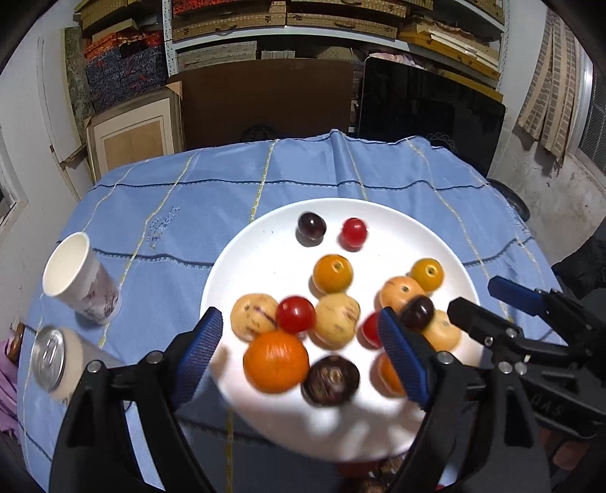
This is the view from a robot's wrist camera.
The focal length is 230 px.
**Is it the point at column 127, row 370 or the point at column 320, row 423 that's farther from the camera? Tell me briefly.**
The point at column 320, row 423 is the more distant one.

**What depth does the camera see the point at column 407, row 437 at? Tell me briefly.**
Estimated at 0.113 meters.

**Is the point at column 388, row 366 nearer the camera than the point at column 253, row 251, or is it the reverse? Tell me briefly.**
Going with the point at column 388, row 366.

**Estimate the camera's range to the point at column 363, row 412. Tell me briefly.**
Roughly 0.144 meters from the viewpoint.

